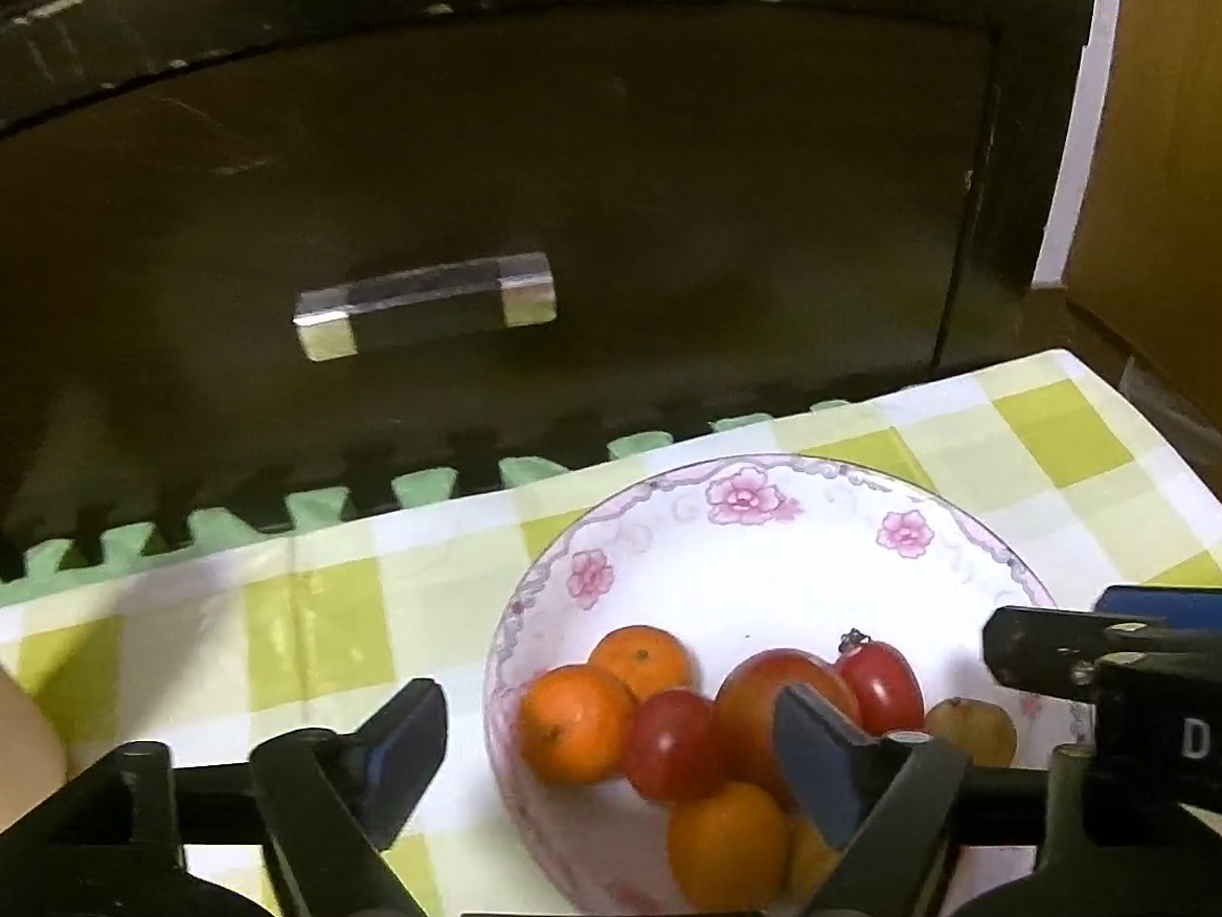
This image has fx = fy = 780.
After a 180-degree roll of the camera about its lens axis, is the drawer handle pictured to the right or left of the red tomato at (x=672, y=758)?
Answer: right
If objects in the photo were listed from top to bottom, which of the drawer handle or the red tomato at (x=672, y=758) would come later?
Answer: the red tomato
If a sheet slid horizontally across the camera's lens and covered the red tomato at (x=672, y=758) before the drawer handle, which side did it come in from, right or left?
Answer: right
